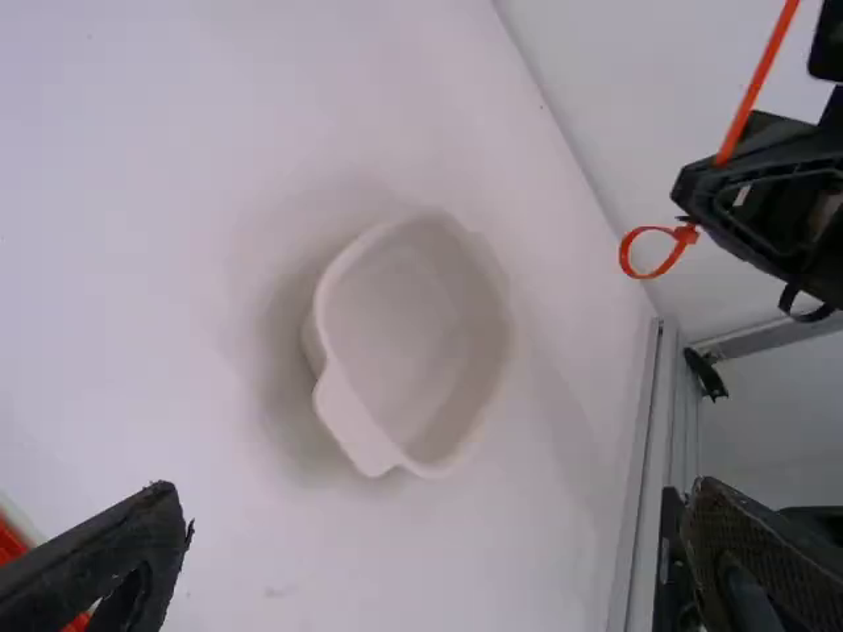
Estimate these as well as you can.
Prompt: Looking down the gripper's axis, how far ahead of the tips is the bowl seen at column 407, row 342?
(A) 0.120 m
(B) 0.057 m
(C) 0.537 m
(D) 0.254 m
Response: (D)

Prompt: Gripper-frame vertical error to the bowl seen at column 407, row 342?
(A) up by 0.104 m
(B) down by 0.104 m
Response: (B)

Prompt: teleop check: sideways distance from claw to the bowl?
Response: Left by 0.018 m

